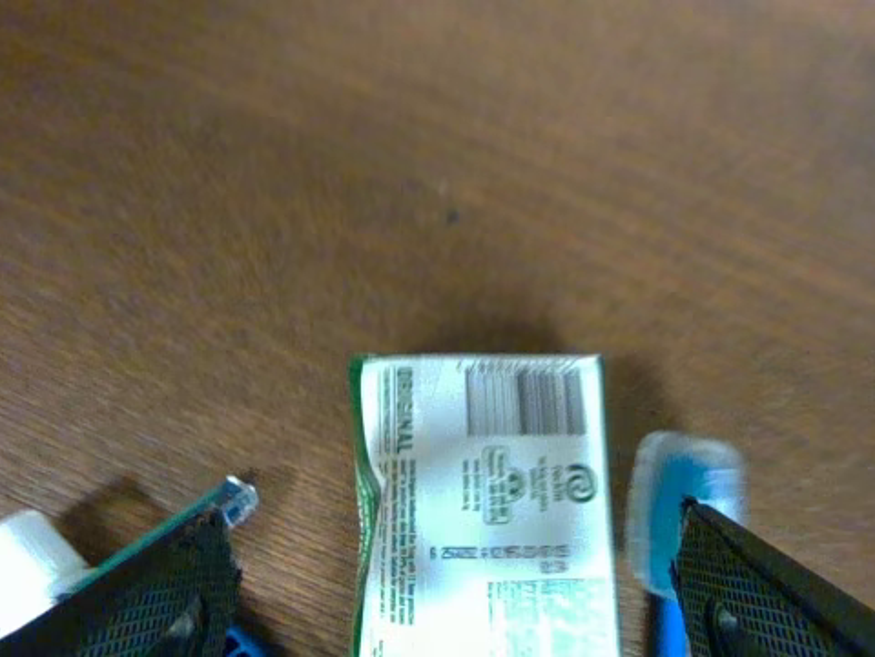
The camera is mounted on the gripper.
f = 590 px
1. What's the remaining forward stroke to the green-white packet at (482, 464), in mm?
Ignoring sideways offset, the green-white packet at (482, 464) is ahead of the fingertips along the approach axis by 28 millimeters.
